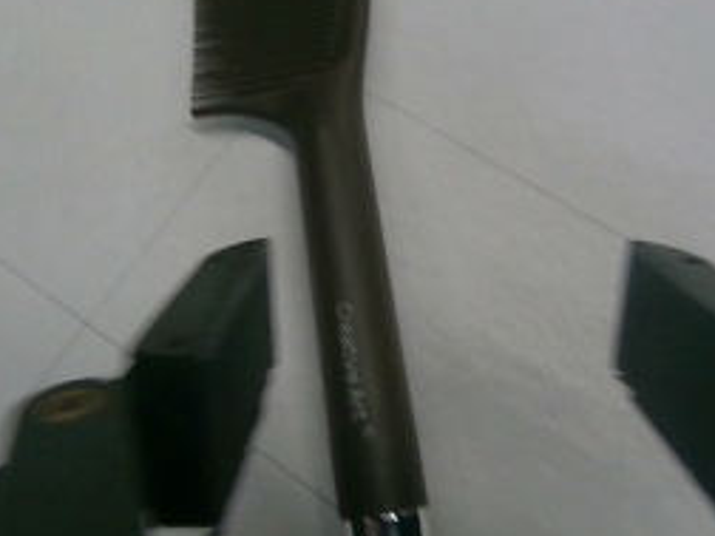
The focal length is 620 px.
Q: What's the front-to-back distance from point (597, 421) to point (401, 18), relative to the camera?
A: 3.0 cm.
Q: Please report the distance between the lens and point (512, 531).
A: 14.0 cm.
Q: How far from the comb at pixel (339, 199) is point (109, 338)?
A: 6.8 cm.
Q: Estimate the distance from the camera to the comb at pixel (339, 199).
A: 15.3 cm.
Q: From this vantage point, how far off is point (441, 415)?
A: 14.8 cm.
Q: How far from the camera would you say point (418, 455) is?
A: 14.0 cm.
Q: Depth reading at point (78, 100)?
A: 17.6 cm.
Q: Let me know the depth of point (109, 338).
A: 15.9 cm.
